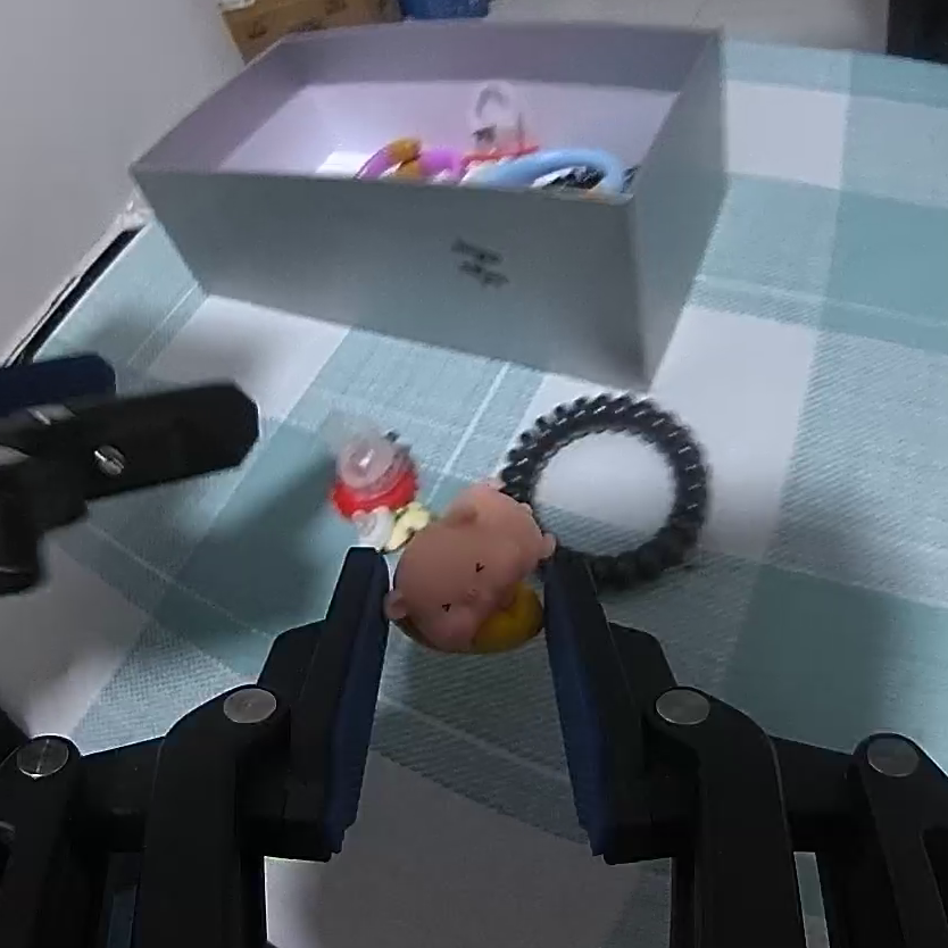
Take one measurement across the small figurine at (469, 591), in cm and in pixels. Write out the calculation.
True size ≈ 3.0 cm
Endpoints: (429, 645), (530, 511)
Size in the image = √((530 - 429)² + (645 - 511)²) = 168 px
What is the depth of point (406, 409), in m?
0.201
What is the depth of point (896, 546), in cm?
13.6
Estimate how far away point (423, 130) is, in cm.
27.1
